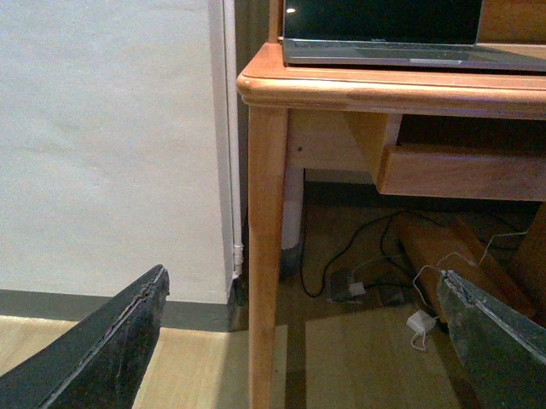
the white adapter near (420, 323) distance from viewpoint = 0.965 m
camera depth of the white wall near (111, 145) = 0.675 m
foreground pick, the surface at (67, 75) vs the surface at (403, 288) = the surface at (67, 75)
distant one of the surface at (144, 198), the surface at (275, 129) = the surface at (144, 198)
distance between the white adapter near (420, 323) and the white wall near (111, 145) = 0.917 m
viewer distance to the surface at (192, 76) = 0.606 m
the surface at (86, 149) depth from viewpoint = 0.681 m
